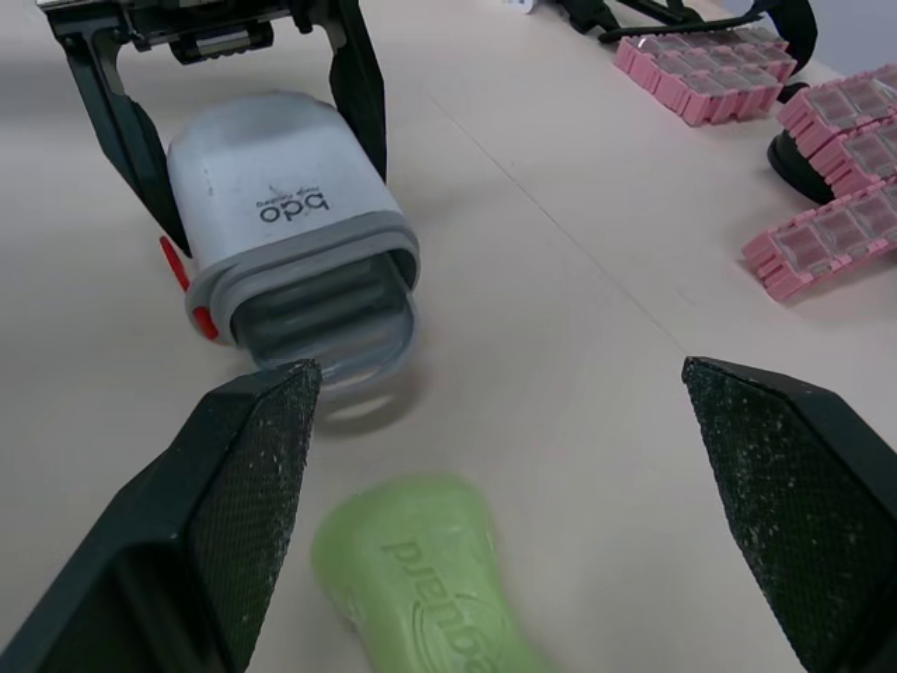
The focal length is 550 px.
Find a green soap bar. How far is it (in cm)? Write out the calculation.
Pixel: (402, 554)
Edges: (352, 623), (496, 566)
Span in the image = sqrt((496 - 352)**2 + (623 - 566)**2) = 155 px
Real span ~ 3.8 cm
Distance from the camera = focal length * real span / span in the image = 550 * 3.8 / 155 = 13.5 cm
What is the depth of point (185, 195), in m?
0.159
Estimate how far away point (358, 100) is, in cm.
18.2
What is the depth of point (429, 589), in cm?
13.2
